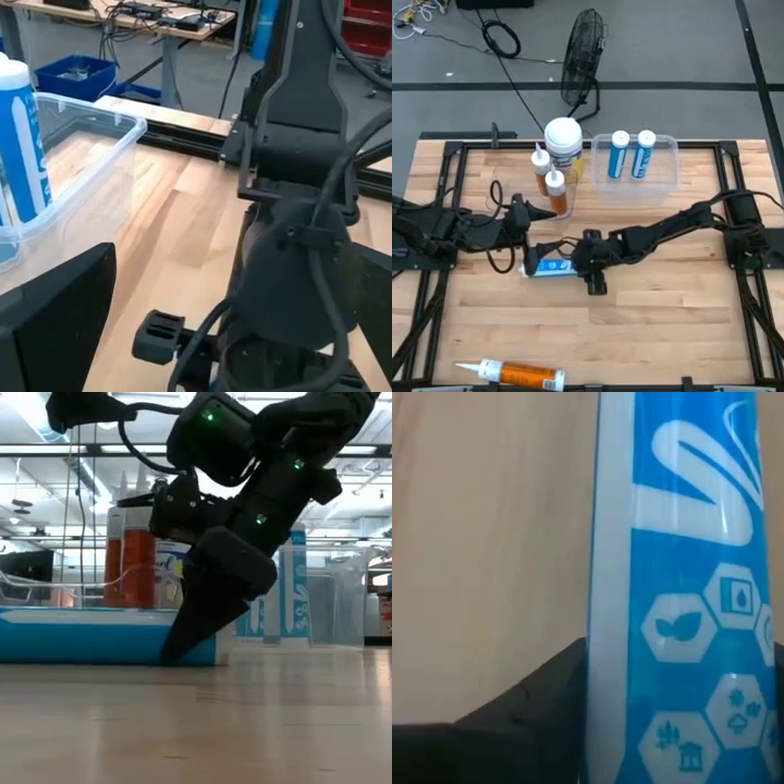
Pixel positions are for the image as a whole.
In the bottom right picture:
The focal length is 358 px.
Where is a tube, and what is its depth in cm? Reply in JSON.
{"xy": [682, 590], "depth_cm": 7.8}
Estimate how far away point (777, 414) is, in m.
0.13
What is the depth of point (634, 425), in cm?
8.9
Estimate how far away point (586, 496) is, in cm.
12.4
